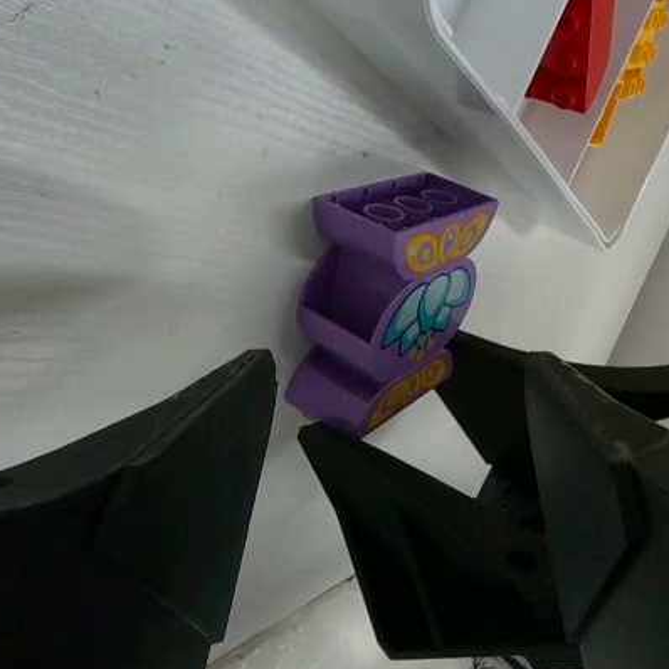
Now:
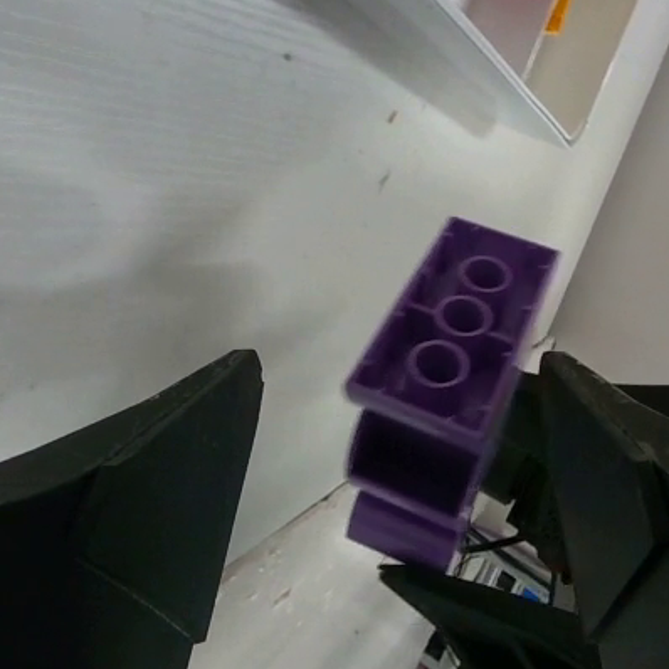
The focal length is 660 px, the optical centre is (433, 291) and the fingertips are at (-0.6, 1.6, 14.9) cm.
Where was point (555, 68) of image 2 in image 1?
[596, 176]
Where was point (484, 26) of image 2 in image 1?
[538, 136]
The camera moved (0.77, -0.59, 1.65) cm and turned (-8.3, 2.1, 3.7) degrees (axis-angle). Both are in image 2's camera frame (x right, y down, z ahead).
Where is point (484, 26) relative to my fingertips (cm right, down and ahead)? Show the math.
Same point in image 1: (538, 136)
Lens distortion: small, but there's too little parallax to triangulate reliably
Estimated depth ≈ 25.4 cm
Right of the camera = (x − centre x) × depth / focal length = (484 − 433) × 25.4 / 660 = 2.0 cm
Down from the camera = (y − centre y) × depth / focal length = (26 − 291) × 25.4 / 660 = -10.2 cm
From the fingertips = (right, down, depth) − fingertips = (2.0, -10.2, 25.4) − (-0.6, 1.6, 14.9) = (2.6, -11.8, 10.5) cm
If I closed now, would that point be between the fingertips? no
